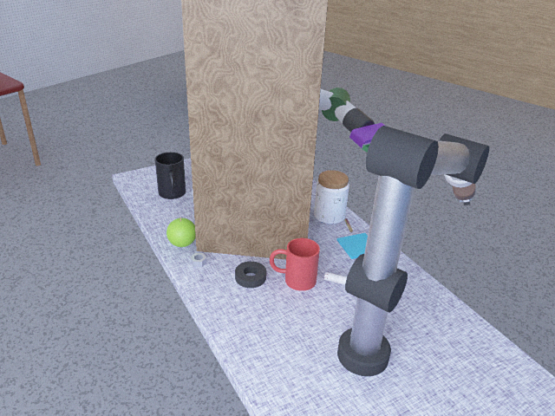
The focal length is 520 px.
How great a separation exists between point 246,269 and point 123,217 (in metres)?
1.45

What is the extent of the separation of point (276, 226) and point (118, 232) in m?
1.39

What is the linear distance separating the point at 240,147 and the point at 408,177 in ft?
1.44

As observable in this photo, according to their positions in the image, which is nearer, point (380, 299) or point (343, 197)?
point (380, 299)

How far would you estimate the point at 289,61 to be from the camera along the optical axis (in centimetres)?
97.0

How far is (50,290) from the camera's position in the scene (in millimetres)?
2017

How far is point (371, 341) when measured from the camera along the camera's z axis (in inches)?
36.30

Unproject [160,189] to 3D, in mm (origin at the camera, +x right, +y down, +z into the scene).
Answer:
(-319, -51, 1418)

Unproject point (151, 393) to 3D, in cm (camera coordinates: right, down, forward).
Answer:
(-39.9, 58.8, 164.0)

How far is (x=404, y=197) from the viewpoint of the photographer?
768 mm

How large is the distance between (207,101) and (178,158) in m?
0.43

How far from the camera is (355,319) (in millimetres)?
922

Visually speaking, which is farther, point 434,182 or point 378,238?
point 434,182

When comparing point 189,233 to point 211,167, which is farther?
point 189,233

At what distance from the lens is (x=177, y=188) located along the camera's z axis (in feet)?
4.64

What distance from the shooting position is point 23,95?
8.653ft

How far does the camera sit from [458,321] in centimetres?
107.4
